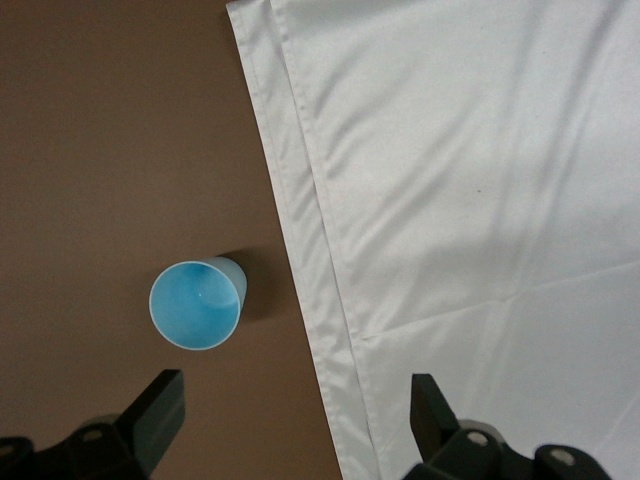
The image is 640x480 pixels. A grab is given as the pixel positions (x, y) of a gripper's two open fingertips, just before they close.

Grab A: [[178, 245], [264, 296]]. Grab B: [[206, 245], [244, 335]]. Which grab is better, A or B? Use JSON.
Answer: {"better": "B", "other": "off_balance"}

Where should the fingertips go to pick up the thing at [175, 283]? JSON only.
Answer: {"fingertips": [[168, 261], [238, 332]]}

